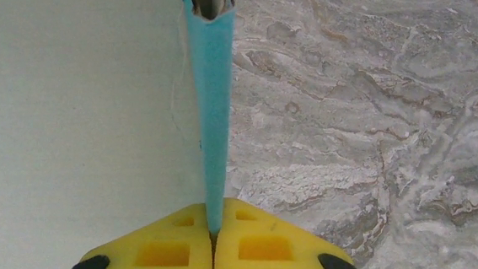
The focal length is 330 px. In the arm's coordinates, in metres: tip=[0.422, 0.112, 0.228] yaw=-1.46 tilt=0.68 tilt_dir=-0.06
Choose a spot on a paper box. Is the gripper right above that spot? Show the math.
Paper box: pixel (85, 86)
Going straight down, the gripper lands at: (182, 186)
Error right in the picture ~ -0.060 m
Error up in the picture ~ 0.063 m
Picture right, in the arm's axes = (cos(yaw), sin(yaw)) = (cos(-1.46), sin(-1.46)) = (0.111, -0.994)
Picture up, in the arm's axes = (-sin(yaw), cos(yaw)) = (0.994, 0.111)
Move = error right * picture right + error up * picture up = -0.060 * (0.111, -0.994) + 0.063 * (0.994, 0.111) = (0.056, 0.067) m
Target = tip + move = (0.422, 0.112) + (0.056, 0.067) = (0.478, 0.179) m
Length of the move = sqrt(0.056**2 + 0.067**2) = 0.087 m
Lined up (within 0.02 m)? 0.087 >= 0.02, so no
